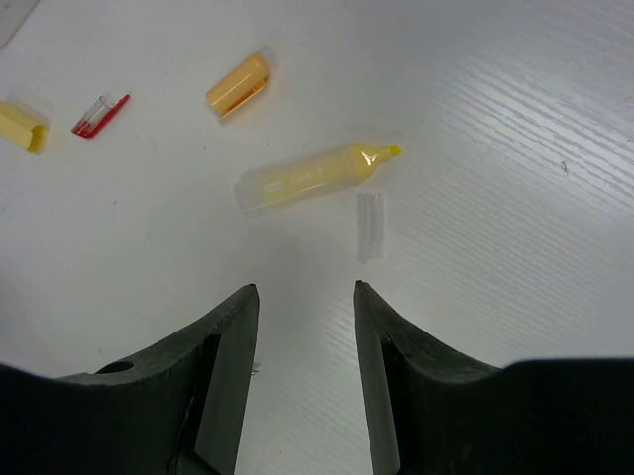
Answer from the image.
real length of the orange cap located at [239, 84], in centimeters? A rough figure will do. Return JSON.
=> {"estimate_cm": 4}
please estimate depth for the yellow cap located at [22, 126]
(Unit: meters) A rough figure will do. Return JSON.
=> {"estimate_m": 0.27}
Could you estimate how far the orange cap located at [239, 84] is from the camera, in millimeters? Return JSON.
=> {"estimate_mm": 227}
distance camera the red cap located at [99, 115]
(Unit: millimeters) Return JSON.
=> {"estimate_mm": 271}
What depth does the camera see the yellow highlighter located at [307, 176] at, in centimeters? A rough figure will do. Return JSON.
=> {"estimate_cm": 23}
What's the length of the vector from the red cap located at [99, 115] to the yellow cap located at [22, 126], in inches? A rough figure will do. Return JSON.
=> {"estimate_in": 2}
